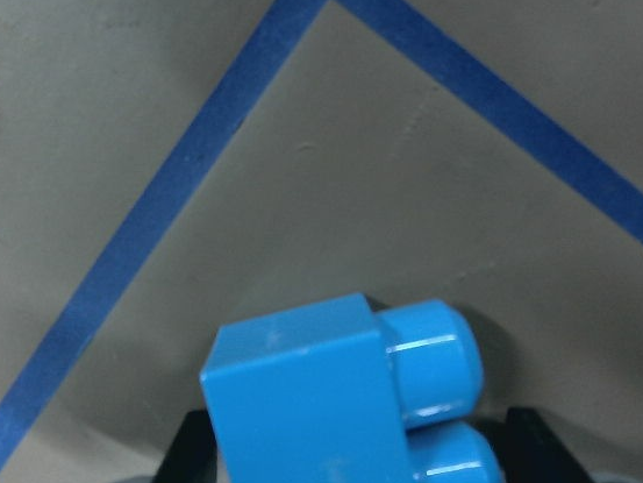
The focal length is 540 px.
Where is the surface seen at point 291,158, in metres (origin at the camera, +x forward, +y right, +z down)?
(0.132, -0.007, -0.020)

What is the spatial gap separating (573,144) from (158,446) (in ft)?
0.43

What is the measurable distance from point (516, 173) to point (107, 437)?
0.12 metres

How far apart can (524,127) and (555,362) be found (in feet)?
0.20

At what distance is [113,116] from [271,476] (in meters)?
0.09

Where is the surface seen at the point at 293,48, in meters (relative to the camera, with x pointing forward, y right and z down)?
(0.127, -0.007, -0.046)

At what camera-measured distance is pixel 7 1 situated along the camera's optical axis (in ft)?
0.40

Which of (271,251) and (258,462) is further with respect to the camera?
(271,251)

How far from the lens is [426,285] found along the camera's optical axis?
13.8cm

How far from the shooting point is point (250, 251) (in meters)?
0.14

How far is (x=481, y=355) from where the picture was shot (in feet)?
0.47

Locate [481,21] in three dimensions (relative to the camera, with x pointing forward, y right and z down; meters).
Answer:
(0.128, 0.038, -0.053)

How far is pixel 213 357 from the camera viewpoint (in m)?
0.12

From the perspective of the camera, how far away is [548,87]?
13.1 cm

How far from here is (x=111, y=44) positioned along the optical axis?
12.5cm

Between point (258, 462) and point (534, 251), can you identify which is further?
point (534, 251)

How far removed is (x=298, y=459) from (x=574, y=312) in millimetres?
81

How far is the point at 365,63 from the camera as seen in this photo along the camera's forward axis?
128 mm

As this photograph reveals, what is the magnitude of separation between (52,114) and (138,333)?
2.25 inches

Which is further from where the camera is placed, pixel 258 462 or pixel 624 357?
pixel 624 357

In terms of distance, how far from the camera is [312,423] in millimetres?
110
